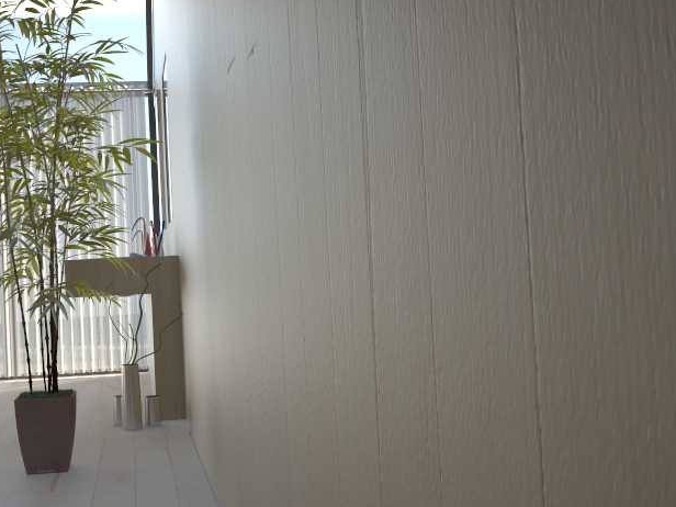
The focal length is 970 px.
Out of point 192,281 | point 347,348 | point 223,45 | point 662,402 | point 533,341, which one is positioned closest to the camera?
point 662,402

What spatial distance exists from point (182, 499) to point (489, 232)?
2.44 m

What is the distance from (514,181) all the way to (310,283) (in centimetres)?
66

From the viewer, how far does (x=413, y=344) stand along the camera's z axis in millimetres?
777

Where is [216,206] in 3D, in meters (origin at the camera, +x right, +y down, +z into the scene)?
(-0.31, -0.12, 2.44)

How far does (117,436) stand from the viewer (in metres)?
4.10

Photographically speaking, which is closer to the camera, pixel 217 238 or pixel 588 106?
pixel 588 106

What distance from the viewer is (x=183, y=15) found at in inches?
133

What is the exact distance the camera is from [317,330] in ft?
3.84

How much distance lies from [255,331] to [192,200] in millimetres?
1650

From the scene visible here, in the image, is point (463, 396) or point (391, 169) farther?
point (391, 169)

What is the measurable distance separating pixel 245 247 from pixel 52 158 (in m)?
1.90

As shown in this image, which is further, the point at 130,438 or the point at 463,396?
the point at 130,438

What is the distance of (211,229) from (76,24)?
51.0ft

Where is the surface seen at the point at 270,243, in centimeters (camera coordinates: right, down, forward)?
(-11, -2, 153)

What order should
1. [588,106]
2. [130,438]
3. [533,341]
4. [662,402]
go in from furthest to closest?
[130,438], [533,341], [588,106], [662,402]

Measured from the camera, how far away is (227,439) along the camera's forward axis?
241cm

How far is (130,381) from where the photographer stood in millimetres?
4247

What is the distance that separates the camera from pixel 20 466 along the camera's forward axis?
346 centimetres

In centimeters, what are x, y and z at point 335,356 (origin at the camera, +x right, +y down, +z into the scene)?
(0, 11, 108)

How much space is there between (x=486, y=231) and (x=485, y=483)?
6.4 inches

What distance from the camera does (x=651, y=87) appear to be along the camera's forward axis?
418 millimetres

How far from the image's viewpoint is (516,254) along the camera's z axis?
0.57m
